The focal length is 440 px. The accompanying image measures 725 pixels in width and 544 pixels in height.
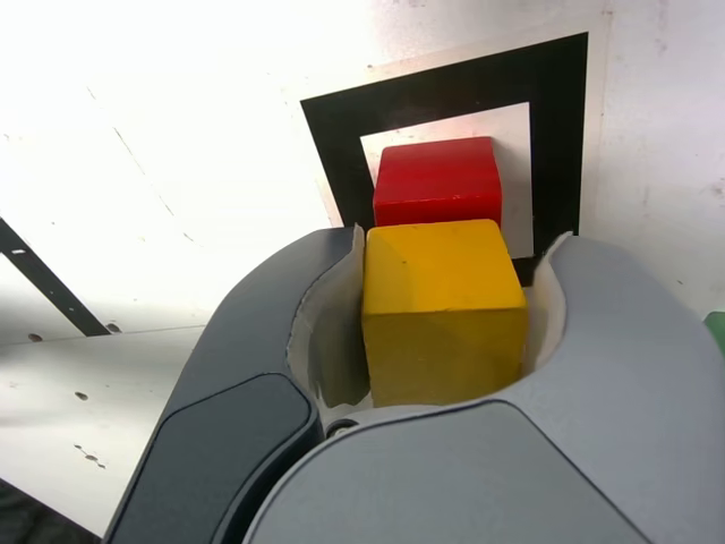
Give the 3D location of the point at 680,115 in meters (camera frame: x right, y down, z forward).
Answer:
(0.109, -0.054, 0.149)

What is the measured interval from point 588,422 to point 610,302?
0.03 metres

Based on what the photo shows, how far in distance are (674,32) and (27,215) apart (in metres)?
0.28

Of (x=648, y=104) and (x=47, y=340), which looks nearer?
(x=648, y=104)

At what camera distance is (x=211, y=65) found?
0.516 ft

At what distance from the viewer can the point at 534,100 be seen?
152 millimetres

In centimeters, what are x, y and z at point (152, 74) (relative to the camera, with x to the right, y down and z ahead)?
(-7.6, -7.3, 16.2)

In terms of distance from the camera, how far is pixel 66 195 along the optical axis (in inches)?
8.05

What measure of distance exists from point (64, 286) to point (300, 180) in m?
0.16

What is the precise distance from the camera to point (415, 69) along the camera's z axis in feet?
0.49

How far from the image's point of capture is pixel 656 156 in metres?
0.16

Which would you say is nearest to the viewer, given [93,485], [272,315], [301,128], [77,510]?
[272,315]

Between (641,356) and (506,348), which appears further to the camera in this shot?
(506,348)

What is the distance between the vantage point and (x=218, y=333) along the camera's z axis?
85 millimetres

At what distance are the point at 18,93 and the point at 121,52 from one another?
52 mm

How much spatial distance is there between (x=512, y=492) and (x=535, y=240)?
0.509ft

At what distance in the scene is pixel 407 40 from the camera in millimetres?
144

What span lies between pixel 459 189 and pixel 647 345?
8.1 centimetres

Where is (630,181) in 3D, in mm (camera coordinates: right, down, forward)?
(103, -35, 167)

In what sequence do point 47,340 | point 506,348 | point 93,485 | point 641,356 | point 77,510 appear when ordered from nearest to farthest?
point 641,356, point 506,348, point 47,340, point 93,485, point 77,510

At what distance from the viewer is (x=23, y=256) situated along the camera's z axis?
0.24 m

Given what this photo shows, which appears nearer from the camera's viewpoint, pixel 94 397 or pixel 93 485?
pixel 94 397

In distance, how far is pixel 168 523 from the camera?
0.189ft
